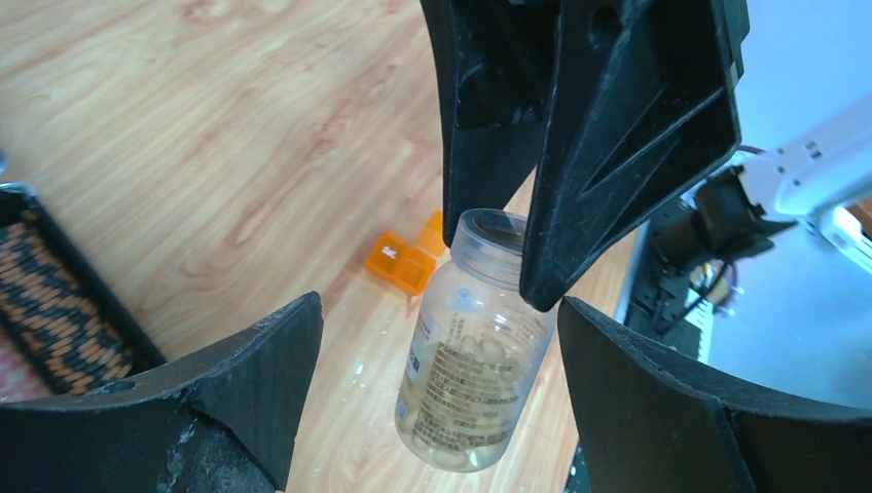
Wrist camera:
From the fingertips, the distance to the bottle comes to 1.8 cm.
